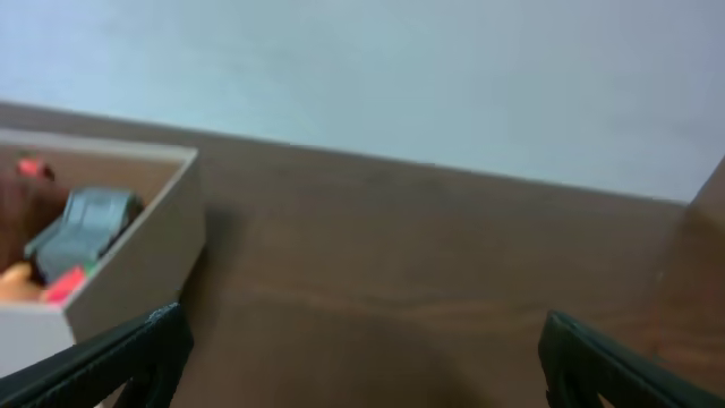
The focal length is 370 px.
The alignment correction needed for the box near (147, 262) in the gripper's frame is 14 cm left and 7 cm down.
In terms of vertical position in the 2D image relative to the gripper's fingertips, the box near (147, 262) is further up.
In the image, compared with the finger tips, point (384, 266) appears higher.
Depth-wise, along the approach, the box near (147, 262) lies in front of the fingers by 13 cm.
